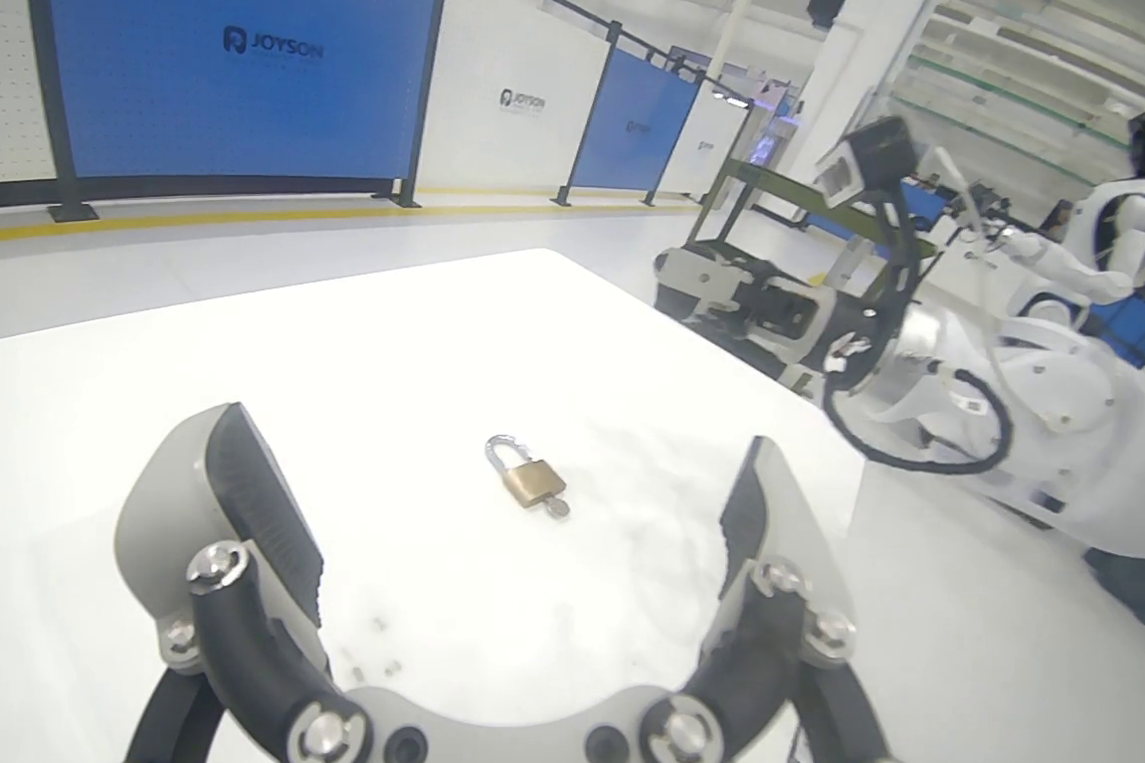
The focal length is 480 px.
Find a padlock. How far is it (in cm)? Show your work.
Pixel: (533, 481)
Edge pixels: (492, 437), (564, 516)
Span in the image = sqrt((564 - 492)**2 + (516 - 437)**2) = 107 px
Real span ~ 9.2 cm
Depth = focal length * real span / span in the image = 480 * 9.2 / 107 = 41.3 cm
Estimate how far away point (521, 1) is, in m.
2.288
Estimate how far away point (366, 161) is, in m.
2.224
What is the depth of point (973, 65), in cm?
363.4
